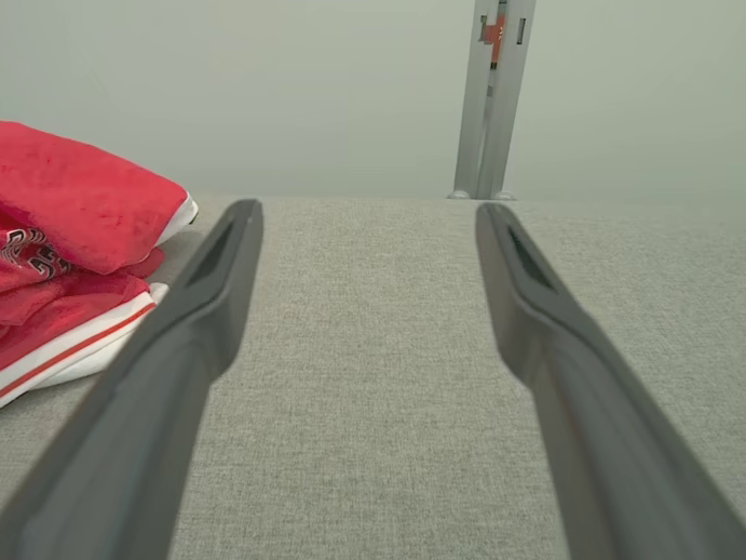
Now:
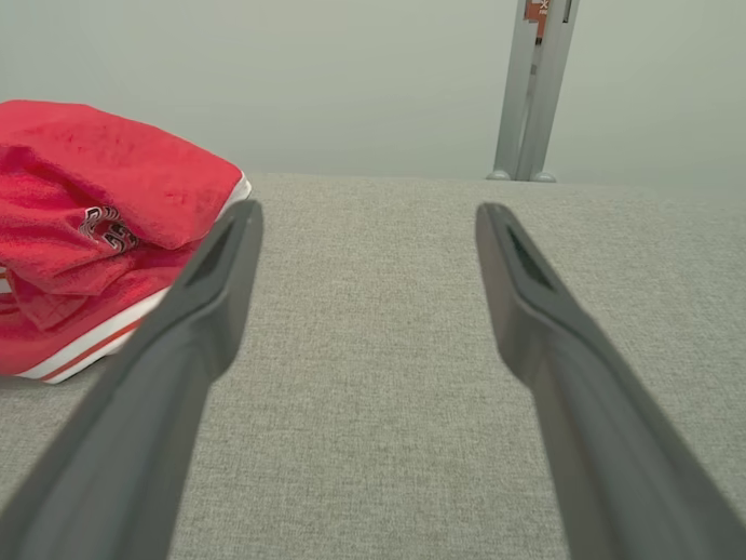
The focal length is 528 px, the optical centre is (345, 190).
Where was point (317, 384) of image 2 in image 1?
[261, 414]
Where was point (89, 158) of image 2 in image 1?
[14, 177]
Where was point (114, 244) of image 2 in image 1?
[42, 270]
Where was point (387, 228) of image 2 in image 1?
[339, 249]
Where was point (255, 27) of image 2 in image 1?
[210, 48]
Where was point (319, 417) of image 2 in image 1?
[260, 450]
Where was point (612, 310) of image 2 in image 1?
hidden
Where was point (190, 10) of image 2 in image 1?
[143, 31]
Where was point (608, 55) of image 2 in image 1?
[560, 76]
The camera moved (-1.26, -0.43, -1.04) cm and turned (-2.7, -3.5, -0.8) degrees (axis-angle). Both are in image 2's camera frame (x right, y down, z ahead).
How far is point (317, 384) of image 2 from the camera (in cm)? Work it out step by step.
In image 1: (261, 414)
Lens distortion: small
Corrected for the turn = (261, 414) rotated by (2.7, 3.5, 0.8) degrees = (292, 383)
Shift in x = 292 − 317 = -25 px
Pixels from centre = 292 − 345 = -53 px
Depth = (focal length × move right − pixels from centre × move ahead) / shift = (528 × (-1.26) − (-53) × (-1.04)) / (-25) = (-665.28 − 55.12) / (-25) = -720.4 / (-25) = 28.8 cm
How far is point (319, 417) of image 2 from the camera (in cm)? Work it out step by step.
In image 1: (260, 450)
Lens distortion: small
Corrected for the turn = (260, 450) rotated by (2.7, 3.5, 0.8) degrees = (291, 417)
Shift in x = 291 − 319 = -28 px
Pixels from centre = 291 − 345 = -54 px
Depth = (focal length × move right − pixels from centre × move ahead) / shift = (528 × (-1.26) − (-54) × (-1.04)) / (-28) = (-665.28 − 56.16) / (-28) = -721.44 / (-28) = 25.8 cm
